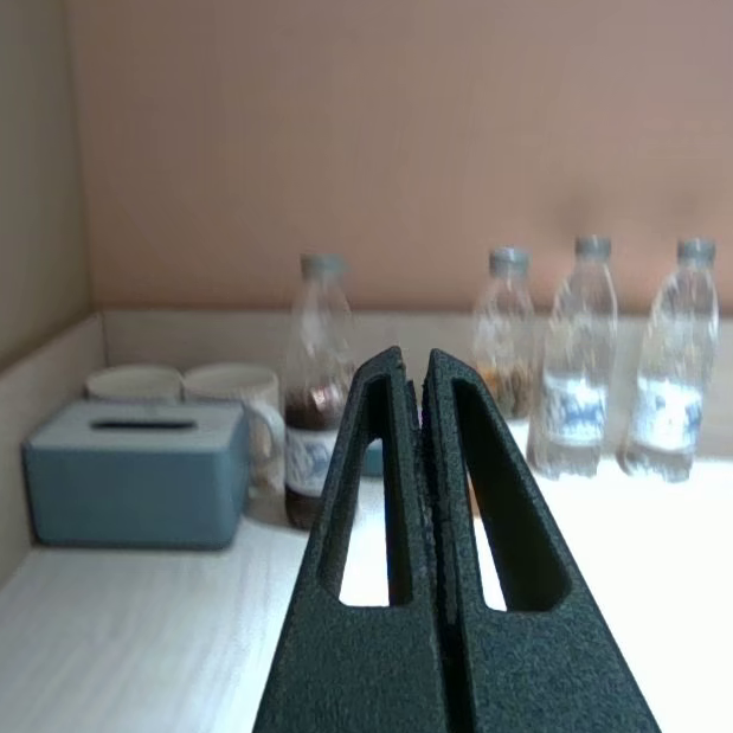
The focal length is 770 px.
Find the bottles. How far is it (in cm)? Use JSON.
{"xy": [593, 359], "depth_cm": 72.1}
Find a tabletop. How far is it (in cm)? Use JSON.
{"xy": [142, 668], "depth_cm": 48.9}
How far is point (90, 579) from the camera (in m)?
0.587
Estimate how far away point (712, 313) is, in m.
0.704
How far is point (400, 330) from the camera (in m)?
0.771
